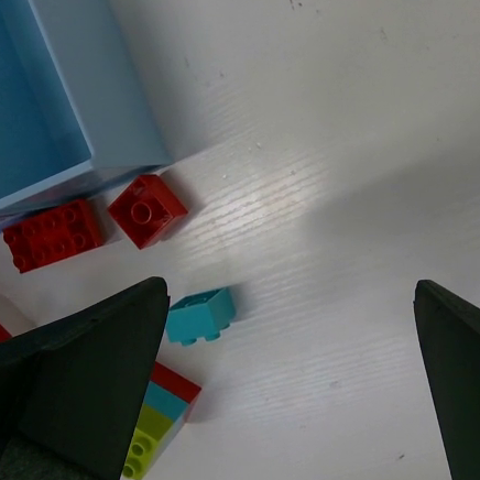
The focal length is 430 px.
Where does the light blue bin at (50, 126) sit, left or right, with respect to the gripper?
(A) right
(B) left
B
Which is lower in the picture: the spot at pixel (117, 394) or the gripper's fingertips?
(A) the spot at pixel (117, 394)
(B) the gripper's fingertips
A
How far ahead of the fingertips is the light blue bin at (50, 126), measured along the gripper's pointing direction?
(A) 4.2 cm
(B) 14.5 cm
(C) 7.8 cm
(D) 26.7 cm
B
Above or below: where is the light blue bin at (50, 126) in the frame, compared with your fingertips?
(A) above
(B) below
A
